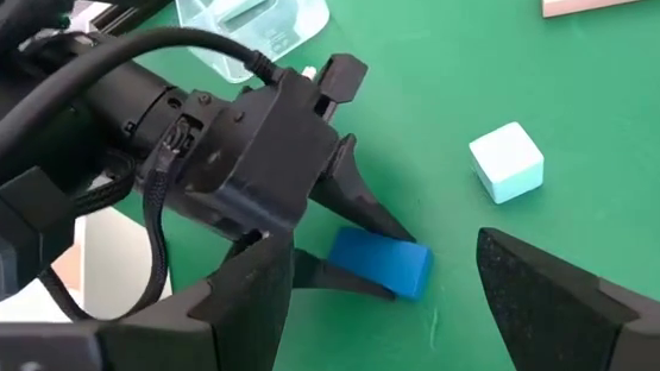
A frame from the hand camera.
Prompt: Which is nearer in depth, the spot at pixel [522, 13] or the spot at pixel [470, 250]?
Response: the spot at pixel [470, 250]

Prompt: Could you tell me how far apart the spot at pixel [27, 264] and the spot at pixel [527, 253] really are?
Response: 14.3 centimetres

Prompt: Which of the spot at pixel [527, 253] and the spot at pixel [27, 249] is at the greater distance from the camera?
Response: the spot at pixel [27, 249]

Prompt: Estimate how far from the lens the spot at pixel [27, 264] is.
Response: 12.2 centimetres

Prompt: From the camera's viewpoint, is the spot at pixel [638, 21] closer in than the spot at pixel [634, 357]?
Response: no

